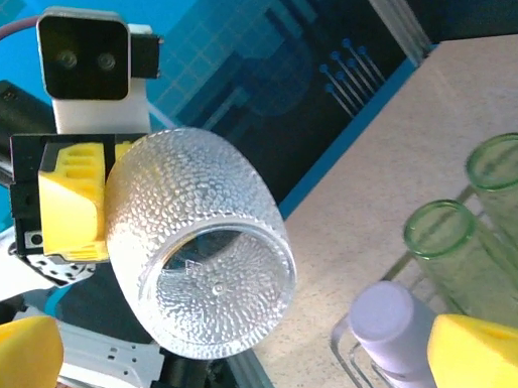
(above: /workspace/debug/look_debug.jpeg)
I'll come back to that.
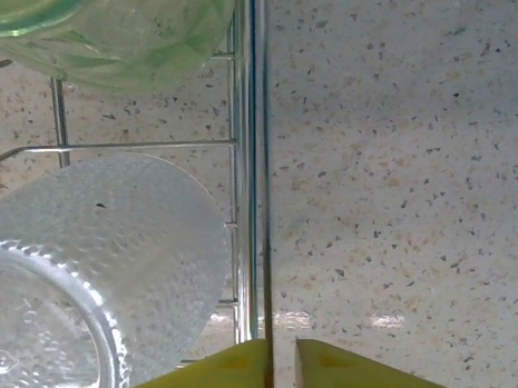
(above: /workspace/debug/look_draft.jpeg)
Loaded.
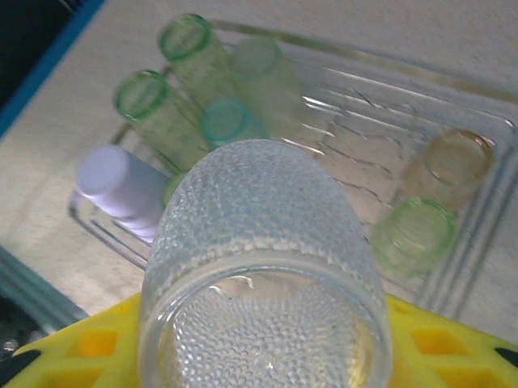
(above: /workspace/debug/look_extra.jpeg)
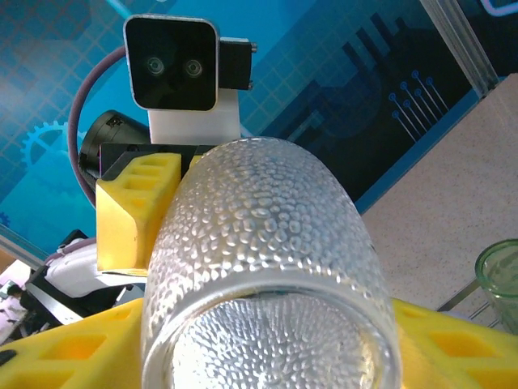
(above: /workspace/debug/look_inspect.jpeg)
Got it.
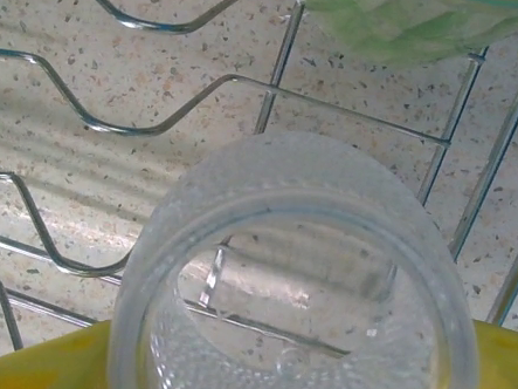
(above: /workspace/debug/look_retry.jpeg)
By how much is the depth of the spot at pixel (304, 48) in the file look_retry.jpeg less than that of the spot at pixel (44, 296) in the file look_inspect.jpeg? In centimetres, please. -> 21.4 centimeters.
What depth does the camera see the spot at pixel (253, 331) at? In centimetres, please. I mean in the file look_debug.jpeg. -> 13.3 centimeters.
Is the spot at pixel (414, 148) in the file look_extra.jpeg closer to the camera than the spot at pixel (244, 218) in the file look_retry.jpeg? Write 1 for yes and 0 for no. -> 0
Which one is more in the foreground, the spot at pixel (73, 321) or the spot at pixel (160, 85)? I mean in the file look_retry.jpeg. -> The spot at pixel (160, 85).
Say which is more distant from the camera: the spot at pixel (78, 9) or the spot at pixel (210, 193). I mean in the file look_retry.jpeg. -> The spot at pixel (78, 9).
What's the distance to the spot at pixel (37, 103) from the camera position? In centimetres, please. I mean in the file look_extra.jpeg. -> 63.0 centimeters.
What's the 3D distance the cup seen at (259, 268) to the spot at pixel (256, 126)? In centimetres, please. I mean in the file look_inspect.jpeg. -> 67.6 centimeters.
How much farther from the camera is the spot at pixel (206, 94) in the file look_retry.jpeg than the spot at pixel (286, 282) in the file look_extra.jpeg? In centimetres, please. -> 11.6 centimeters.
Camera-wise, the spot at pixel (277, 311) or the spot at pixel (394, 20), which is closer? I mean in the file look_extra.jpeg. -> The spot at pixel (277, 311).
